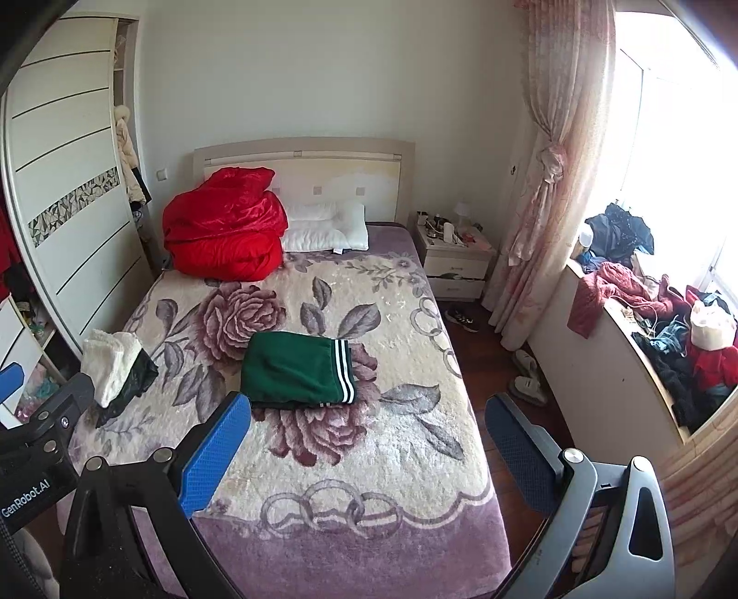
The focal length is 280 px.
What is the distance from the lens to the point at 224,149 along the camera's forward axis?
136.8 cm

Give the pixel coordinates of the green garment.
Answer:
(295, 369)

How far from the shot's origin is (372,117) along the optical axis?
136.7cm

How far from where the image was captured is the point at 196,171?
1.416m

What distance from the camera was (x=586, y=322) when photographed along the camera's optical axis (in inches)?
45.98

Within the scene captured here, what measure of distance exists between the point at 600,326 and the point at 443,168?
1314 millimetres

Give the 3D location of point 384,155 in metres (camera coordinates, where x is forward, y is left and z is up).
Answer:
(1.498, -0.102, 0.929)

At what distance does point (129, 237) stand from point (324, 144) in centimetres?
136.7

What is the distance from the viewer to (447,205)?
1740mm

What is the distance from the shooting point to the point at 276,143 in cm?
139.9

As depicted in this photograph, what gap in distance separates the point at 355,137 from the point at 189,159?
1.082 metres

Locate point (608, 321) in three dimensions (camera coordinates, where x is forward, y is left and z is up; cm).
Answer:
(105.2, -121.9, -4.5)

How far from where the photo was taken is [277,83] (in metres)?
1.168

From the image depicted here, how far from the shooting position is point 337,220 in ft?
5.236

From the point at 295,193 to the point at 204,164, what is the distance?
0.662 meters
